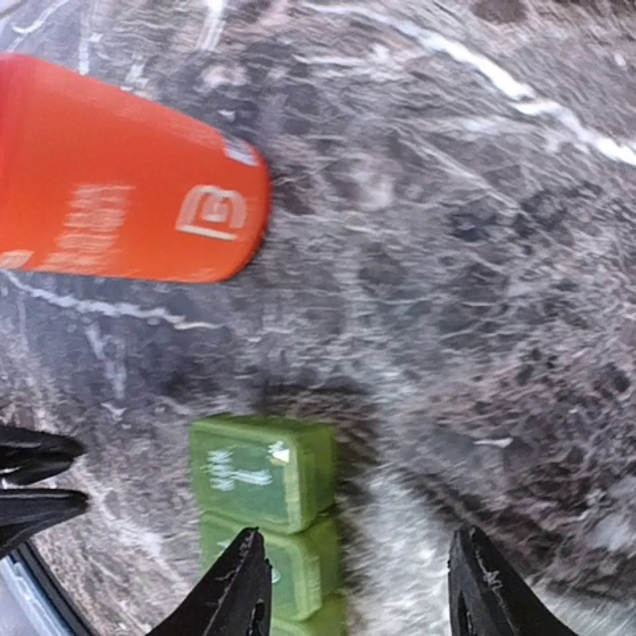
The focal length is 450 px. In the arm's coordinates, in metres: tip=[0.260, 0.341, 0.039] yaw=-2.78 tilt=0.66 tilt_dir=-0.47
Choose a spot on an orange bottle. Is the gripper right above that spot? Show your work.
Orange bottle: pixel (77, 175)
Going straight down, the gripper lands at: (407, 507)
Gap right in the picture ≈ -0.047 m
Gap up in the picture ≈ 0.083 m
Picture right, in the arm's axes = (cos(yaw), sin(yaw)) = (cos(-2.78), sin(-2.78)) = (-0.935, -0.354)
Picture up, in the arm's axes = (-sin(yaw), cos(yaw)) = (0.354, -0.935)
Move = gap right × picture right + gap up × picture up = -0.047 × (-0.935, -0.354) + 0.083 × (0.354, -0.935) = (0.073, -0.061) m
New position = tip + move = (0.260, 0.341) + (0.073, -0.061) = (0.333, 0.280) m
Distance to move = √(0.073² + (-0.061)²) = 0.095 m
Lined up (within 0.02 m)? 0.095 ≥ 0.02, so no
